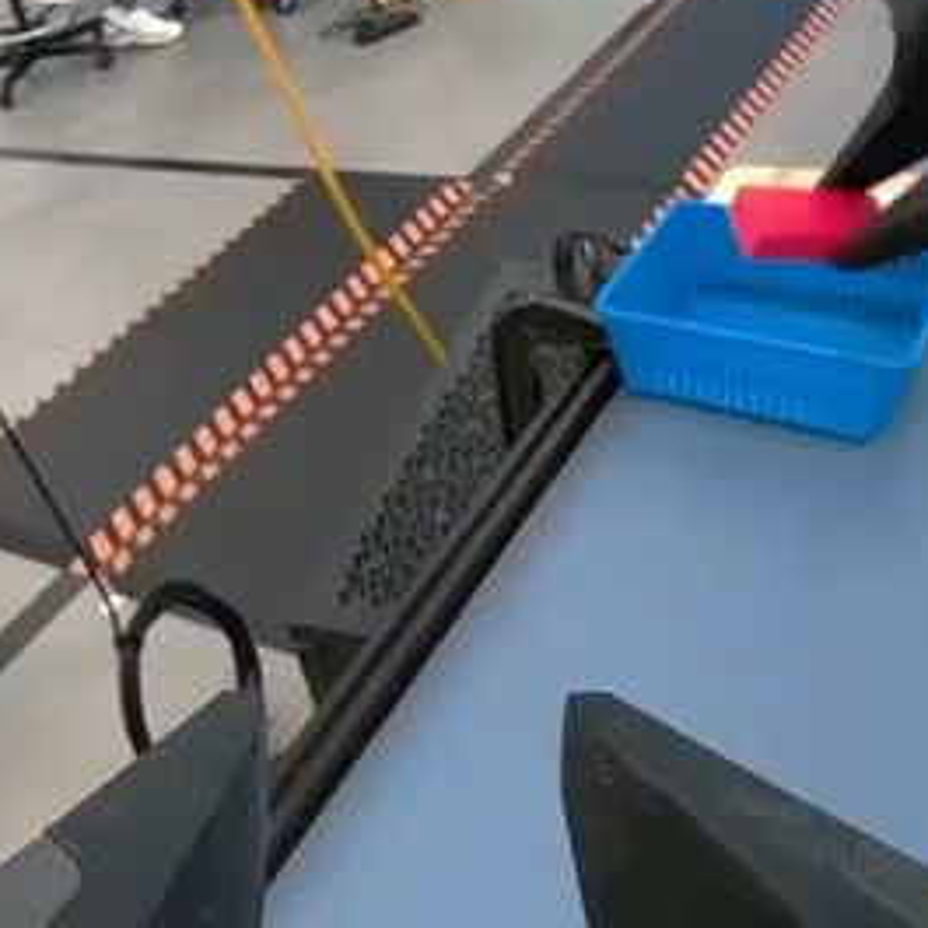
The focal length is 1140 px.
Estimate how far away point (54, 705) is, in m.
1.74
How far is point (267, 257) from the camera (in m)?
2.70
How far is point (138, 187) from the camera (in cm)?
322.7
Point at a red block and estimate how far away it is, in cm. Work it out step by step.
Location: (800, 222)
Edge pixels: (732, 220), (858, 227)
Span in pixels = √((858 - 732)² + (227 - 220)²) = 126 px
Actual span ≈ 4.8 cm
Depth = focal length × actual span / span in pixels = 1140 × 4.8 / 126 = 43.4 cm
